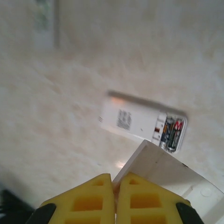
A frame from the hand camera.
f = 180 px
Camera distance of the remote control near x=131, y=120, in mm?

Its depth is about 266 millimeters.

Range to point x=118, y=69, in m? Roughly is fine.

I'd estimate 0.29 meters.

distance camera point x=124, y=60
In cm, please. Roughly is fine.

I'd say 28 centimeters.

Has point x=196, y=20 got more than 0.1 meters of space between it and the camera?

Yes

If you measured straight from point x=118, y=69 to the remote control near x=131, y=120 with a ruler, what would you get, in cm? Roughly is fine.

I get 9 centimeters.

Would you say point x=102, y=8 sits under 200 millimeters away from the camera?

No

